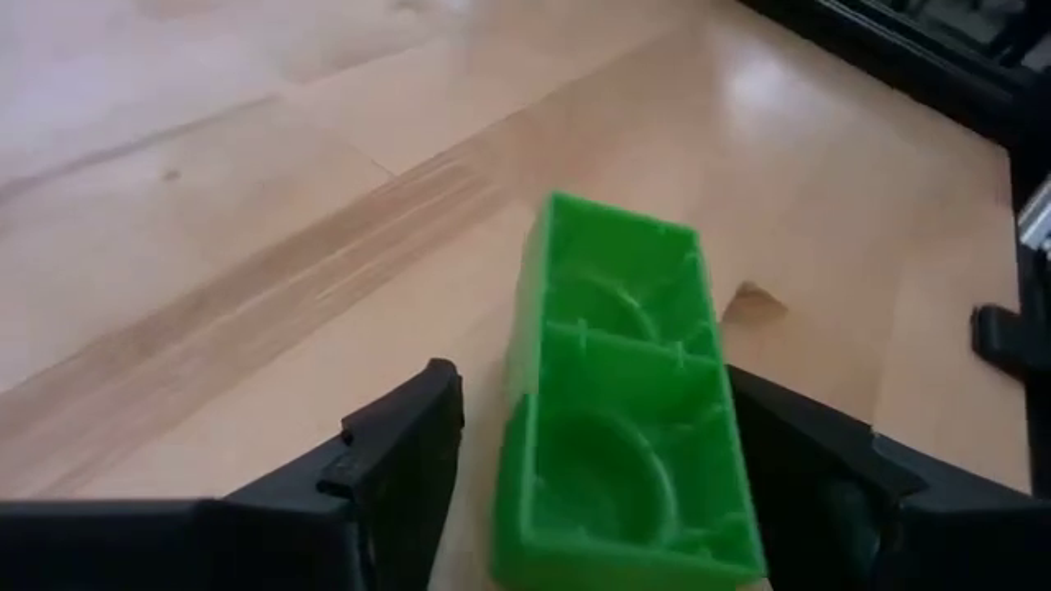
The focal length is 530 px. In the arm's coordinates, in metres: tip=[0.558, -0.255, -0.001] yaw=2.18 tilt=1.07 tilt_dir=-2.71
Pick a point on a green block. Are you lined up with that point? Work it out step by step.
Green block: pixel (626, 516)
Going straight down, the gripper lands at: (569, 404)
Offset right in the image: about 0.003 m
Offset up in the image: about -0.027 m
Image right, in the arm's axes = (cos(yaw), sin(yaw)) = (cos(2.18), sin(2.18)) = (-0.572, 0.820)
Image up, in the arm's axes = (-sin(yaw), cos(yaw)) = (-0.820, -0.572)
Move = offset right * image right + offset up * image up = 0.003 * (-0.572, 0.820) + (-0.027) * (-0.820, -0.572) = (0.020, 0.018) m
New position = tip + move = (0.558, -0.255) + (0.020, 0.018) = (0.578, -0.237) m
Length of the move = sqrt(0.020^2 + 0.018^2) = 0.027 m
Lined up (within 0.02 m)? 0.027 >= 0.02, so no
